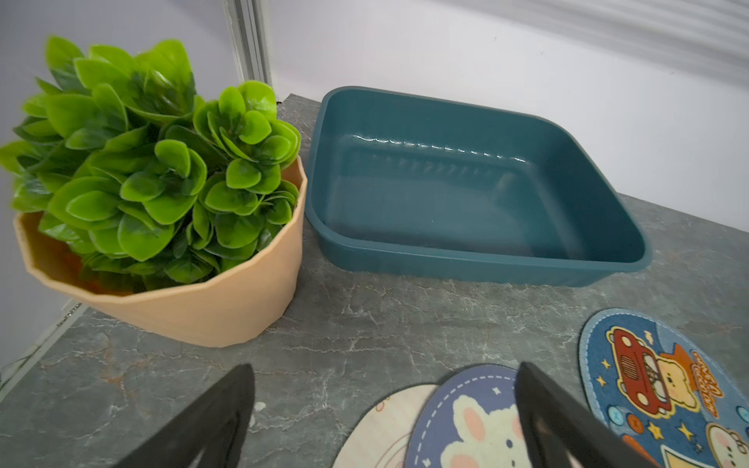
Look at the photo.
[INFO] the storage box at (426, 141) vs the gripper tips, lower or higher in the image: higher
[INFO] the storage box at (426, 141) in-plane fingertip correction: right: 7.4 centimeters; up: 2.2 centimeters
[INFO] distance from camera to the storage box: 39.5 centimeters
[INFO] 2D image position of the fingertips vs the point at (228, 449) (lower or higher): higher
